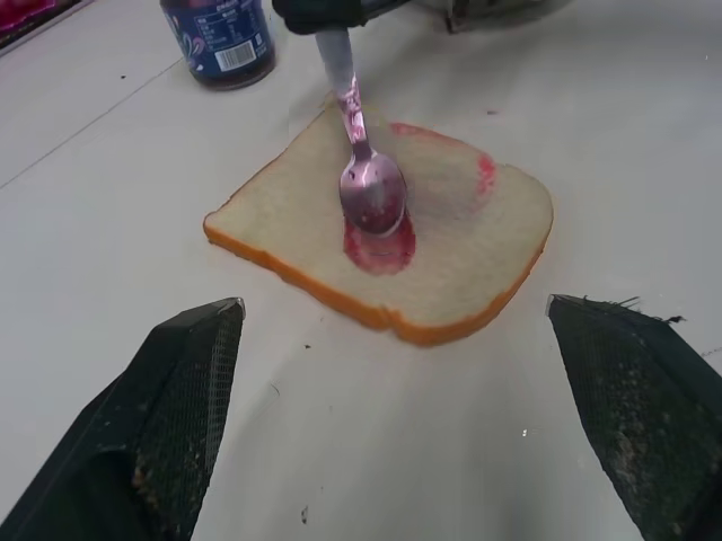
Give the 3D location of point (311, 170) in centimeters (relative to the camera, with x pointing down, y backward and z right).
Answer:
(-4.8, -21.5, -2.4)

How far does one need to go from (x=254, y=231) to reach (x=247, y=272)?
1.8 cm

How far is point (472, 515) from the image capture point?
0.133 m

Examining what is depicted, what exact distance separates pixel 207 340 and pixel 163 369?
0.013m

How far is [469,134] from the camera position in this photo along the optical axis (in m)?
0.233

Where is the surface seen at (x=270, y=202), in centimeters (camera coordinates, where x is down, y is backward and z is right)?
(-3.2, -20.6, -4.2)

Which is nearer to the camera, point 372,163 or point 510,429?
point 510,429

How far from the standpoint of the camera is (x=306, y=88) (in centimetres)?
27.7

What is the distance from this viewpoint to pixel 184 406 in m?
0.070

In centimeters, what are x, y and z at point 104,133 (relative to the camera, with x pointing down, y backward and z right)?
(-8.7, -27.8, -16.1)

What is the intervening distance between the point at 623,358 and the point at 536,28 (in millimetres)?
277

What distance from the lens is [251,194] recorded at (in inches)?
8.29

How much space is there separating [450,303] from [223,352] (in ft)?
0.325

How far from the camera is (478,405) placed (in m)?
0.152

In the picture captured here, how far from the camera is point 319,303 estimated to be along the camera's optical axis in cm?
18.4

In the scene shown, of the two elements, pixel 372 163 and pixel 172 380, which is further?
pixel 372 163

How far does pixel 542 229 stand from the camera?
17.9 centimetres

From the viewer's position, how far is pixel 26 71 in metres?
0.342

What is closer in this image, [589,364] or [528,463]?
[589,364]

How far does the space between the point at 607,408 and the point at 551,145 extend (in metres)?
0.174

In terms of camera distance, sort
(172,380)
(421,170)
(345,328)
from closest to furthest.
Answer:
(172,380) < (345,328) < (421,170)

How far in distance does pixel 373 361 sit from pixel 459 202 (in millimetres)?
79

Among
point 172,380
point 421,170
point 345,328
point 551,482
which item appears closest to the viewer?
point 172,380
